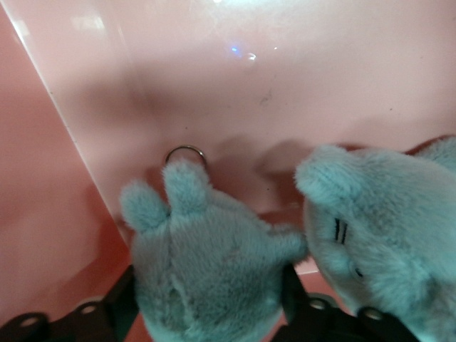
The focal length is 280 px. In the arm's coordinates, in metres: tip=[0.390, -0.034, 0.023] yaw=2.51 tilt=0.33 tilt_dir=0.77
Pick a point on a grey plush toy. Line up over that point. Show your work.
Grey plush toy: pixel (207, 256)
Going straight down, the gripper lands at: (215, 241)
Offset right in the picture ~ 0.003 m
Offset up in the picture ~ 0.040 m, ignoring height (the point only appears below the landing spot because of the viewpoint)
Picture right, in the arm's axes = (cos(yaw), sin(yaw)) = (cos(2.51), sin(2.51)) = (-0.807, 0.590)
Picture up, in the arm's axes = (-sin(yaw), cos(yaw)) = (-0.590, -0.807)
Move = offset right * picture right + offset up * picture up = 0.003 * (-0.807, 0.590) + 0.040 * (-0.590, -0.807) = (-0.026, -0.031) m
Target = tip + move = (0.390, -0.034) + (-0.026, -0.031) = (0.364, -0.065) m
Length of the move = sqrt((-0.026)**2 + (-0.031)**2) = 0.040 m
Already lined up (within 0.02 m)? 0.040 >= 0.02, so no
